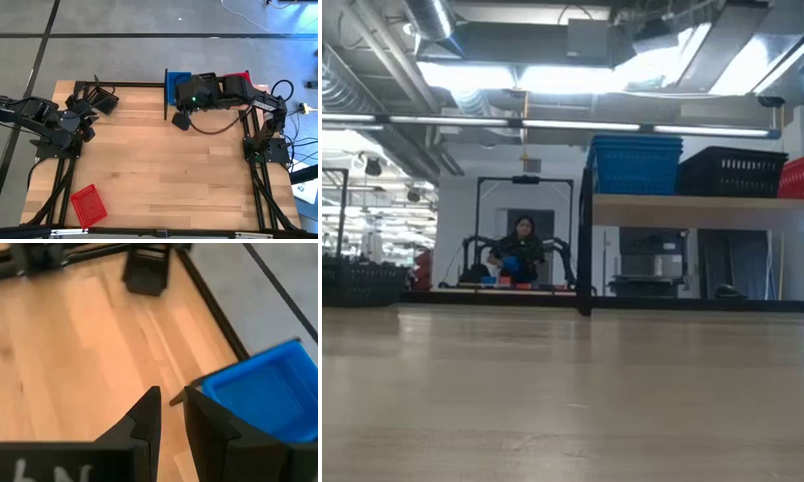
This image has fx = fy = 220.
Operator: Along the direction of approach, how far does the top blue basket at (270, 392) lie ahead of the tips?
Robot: 0.192 m.
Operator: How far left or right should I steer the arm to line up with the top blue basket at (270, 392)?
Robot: Right: 0.175 m.
